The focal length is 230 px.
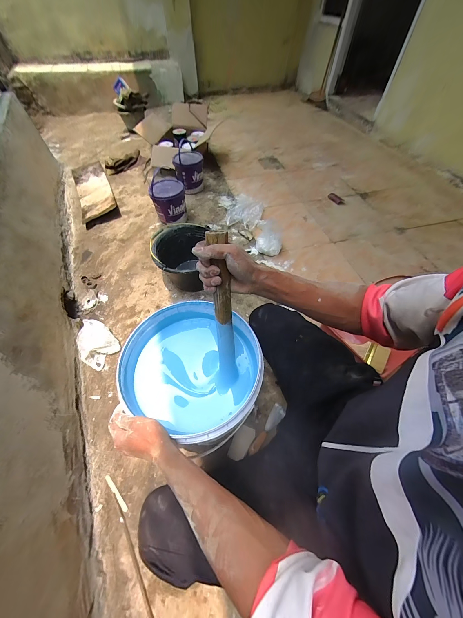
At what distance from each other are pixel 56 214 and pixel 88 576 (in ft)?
4.874

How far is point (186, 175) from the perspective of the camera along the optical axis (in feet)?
4.722

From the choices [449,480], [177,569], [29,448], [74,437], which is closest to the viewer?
[449,480]

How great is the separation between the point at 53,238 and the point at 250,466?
4.171ft

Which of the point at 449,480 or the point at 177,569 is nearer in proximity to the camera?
the point at 449,480

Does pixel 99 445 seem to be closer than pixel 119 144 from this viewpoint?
Yes

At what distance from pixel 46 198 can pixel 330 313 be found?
1530mm

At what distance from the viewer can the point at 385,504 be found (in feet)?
0.757

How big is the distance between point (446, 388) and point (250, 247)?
1.097 meters

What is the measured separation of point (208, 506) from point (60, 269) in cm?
112.5

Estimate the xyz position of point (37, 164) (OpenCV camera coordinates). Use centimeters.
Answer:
(-110.6, -82.0, 132.4)

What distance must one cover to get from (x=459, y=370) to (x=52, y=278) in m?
1.200

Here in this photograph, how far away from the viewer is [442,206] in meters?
1.426

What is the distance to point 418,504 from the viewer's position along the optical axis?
203 millimetres

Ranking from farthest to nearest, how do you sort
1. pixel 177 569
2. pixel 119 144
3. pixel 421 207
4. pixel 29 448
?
pixel 119 144, pixel 421 207, pixel 29 448, pixel 177 569

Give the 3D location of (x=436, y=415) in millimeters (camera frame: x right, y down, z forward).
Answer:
(210, 108, 238)

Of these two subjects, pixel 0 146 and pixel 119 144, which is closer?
pixel 0 146

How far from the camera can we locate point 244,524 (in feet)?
0.949

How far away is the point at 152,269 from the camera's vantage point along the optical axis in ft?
3.781

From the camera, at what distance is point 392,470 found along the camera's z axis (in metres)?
0.239

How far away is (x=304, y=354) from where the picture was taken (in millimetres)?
585

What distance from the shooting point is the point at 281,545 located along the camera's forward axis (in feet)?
0.895

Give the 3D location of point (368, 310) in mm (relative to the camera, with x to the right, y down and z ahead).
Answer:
(232, 2, 393)
